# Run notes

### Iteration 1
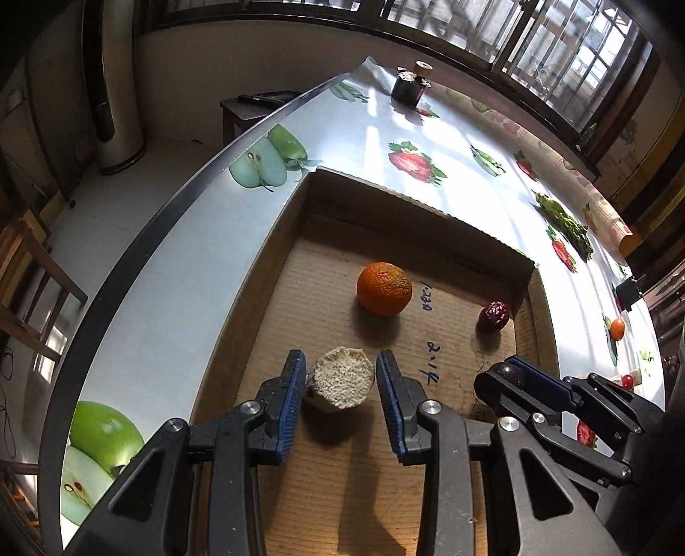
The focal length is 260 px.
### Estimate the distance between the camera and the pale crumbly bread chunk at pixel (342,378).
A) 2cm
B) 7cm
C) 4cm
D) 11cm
D)


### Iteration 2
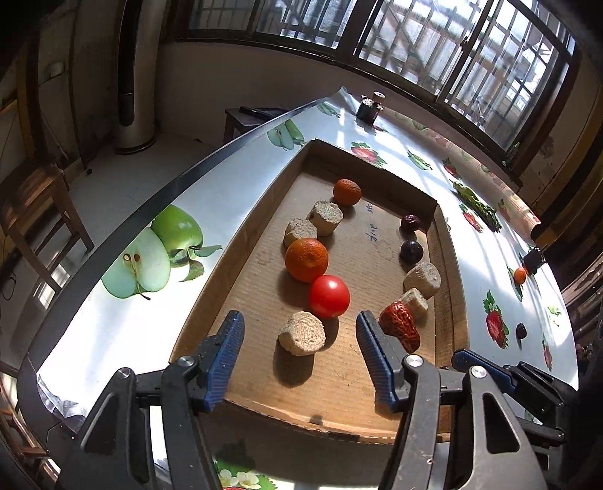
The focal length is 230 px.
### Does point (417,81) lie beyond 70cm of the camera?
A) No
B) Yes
B)

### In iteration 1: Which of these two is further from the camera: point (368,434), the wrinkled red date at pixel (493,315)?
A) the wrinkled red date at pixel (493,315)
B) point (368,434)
A)

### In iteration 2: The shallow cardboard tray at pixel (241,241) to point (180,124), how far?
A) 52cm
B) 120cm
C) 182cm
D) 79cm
C)

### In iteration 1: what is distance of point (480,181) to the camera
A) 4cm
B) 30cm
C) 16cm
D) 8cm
B)

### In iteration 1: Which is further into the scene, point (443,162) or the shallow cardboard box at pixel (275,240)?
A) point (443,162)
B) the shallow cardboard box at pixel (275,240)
A)

